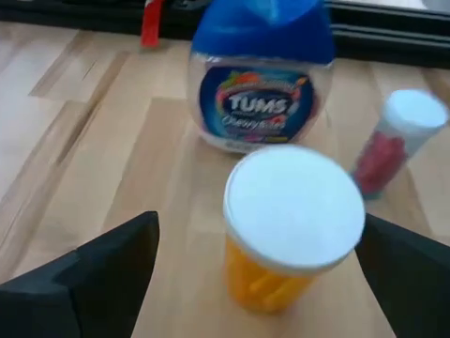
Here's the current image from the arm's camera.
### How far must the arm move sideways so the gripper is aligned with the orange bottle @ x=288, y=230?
right 0.8 cm

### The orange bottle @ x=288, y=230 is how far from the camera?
9.1 cm

